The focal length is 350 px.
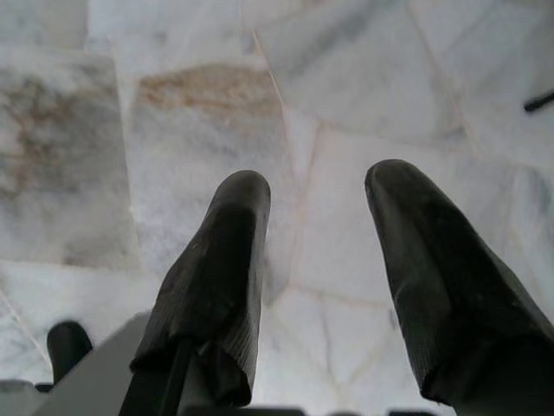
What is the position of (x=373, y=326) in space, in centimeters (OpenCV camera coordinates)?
(17.6, 21.8, 63.2)

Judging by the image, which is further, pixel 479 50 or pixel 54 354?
pixel 479 50

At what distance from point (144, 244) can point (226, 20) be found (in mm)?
469

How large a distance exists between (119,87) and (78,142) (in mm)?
133

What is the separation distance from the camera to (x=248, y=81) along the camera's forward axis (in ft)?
2.248

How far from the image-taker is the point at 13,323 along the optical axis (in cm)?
63.3

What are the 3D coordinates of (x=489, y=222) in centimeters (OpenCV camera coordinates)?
(39.8, 3.2, 65.1)

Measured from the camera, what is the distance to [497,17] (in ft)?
2.590

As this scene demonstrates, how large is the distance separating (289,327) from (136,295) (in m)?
0.284

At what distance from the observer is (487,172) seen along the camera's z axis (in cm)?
66.6

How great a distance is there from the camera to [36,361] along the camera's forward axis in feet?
2.052

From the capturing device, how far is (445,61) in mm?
718

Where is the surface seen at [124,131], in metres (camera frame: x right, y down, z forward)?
(-0.293, -0.143, 0.676)

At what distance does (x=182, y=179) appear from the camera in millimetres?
664

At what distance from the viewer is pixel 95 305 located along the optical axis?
2.086 ft

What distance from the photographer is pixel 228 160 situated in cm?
66.8

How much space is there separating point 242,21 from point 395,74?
32.2 centimetres

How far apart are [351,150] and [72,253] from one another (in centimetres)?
55.6

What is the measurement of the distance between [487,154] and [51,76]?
0.868m
